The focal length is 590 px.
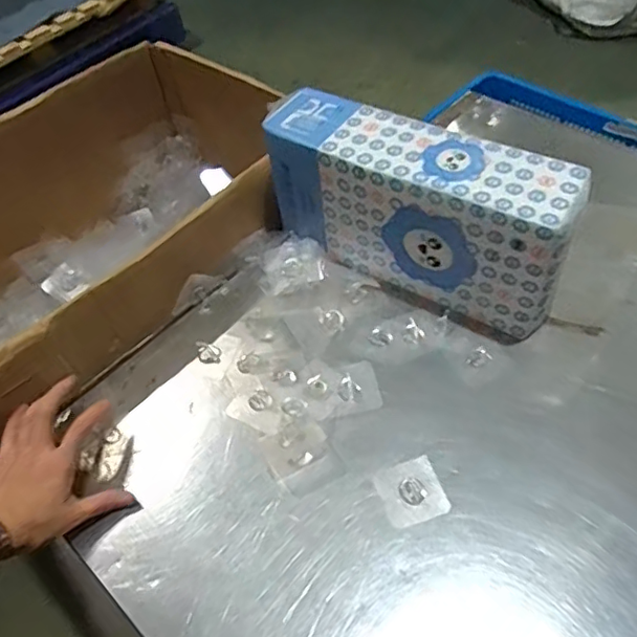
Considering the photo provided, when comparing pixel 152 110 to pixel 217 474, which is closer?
pixel 217 474

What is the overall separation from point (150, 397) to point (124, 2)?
2459mm

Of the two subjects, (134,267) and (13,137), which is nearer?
(134,267)

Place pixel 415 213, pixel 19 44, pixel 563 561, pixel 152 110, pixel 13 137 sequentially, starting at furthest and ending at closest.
pixel 19 44 > pixel 152 110 > pixel 13 137 > pixel 415 213 > pixel 563 561

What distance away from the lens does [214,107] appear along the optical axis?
1.03 meters

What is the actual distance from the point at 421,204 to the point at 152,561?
1.320 feet

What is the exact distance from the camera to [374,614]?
0.47 meters

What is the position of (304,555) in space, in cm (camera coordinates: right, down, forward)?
(-1.2, 20.1, 50.3)

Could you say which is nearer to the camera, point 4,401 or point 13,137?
point 4,401

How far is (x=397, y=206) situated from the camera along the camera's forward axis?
0.59 metres

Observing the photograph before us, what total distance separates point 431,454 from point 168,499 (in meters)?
0.24

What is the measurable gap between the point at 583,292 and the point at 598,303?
0.083ft

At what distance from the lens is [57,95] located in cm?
85.2

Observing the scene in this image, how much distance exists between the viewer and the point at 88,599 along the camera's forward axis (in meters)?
1.28

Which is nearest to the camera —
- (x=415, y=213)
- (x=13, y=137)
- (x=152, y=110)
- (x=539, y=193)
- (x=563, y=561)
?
(x=563, y=561)

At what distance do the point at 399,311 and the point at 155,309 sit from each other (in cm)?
26.9

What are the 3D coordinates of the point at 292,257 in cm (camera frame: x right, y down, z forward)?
(-3.0, -7.1, 68.6)

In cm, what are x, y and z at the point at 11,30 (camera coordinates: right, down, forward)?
(-122.2, -114.3, 235.7)

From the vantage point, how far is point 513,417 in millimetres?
568

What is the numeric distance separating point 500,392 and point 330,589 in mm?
248

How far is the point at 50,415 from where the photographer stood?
0.55 metres

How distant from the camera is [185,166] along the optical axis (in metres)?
1.02

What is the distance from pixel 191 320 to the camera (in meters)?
0.68
